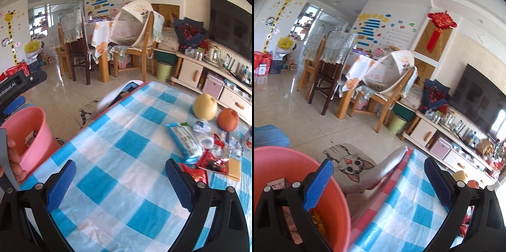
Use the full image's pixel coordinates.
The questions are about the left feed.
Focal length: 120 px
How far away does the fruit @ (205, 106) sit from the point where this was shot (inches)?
11
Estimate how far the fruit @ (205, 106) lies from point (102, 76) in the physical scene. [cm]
133
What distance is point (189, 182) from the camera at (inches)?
3
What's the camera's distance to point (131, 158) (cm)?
23
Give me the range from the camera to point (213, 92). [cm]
103
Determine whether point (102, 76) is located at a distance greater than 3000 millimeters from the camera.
No.
